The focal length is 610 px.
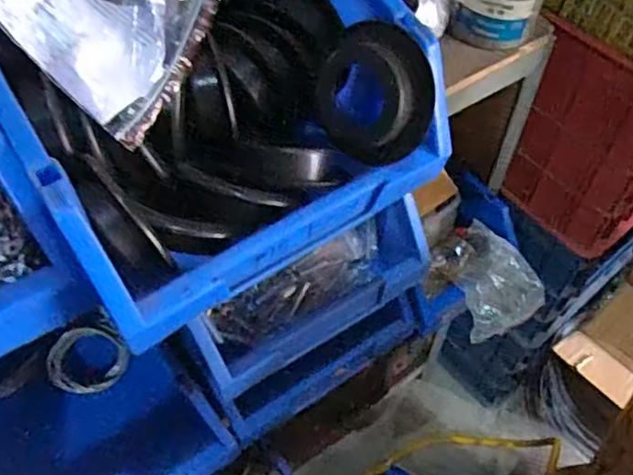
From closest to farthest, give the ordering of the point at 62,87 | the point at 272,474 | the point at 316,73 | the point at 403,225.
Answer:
the point at 62,87 → the point at 316,73 → the point at 403,225 → the point at 272,474

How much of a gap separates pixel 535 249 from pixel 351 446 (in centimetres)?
70.6

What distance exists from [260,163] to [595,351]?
1098 mm

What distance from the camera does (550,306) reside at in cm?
109.5

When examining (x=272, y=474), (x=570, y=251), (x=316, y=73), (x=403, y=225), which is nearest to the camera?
(x=316, y=73)

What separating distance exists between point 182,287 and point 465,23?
455 mm

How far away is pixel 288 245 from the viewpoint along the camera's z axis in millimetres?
473

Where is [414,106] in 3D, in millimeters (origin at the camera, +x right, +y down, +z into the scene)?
(75, -99, 454)

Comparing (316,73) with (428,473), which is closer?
(316,73)

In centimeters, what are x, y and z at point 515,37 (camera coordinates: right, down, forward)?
(22.7, -22.8, 66.8)

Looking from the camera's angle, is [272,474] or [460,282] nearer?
[460,282]

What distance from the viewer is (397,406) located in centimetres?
147.5

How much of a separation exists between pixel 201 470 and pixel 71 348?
28.8cm

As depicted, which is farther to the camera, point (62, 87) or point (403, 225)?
point (403, 225)

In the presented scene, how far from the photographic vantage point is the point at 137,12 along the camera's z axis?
44.9 centimetres

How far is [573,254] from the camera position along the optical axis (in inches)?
38.02

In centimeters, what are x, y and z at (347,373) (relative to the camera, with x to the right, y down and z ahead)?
(4.6, 19.5, 87.5)

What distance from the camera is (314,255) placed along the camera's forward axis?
29.92 inches

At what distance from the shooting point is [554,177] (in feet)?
2.944

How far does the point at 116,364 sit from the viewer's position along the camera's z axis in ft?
2.989

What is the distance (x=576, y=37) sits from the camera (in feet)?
2.498

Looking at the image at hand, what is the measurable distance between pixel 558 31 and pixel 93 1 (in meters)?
0.581

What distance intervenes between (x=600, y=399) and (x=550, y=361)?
0.134 meters
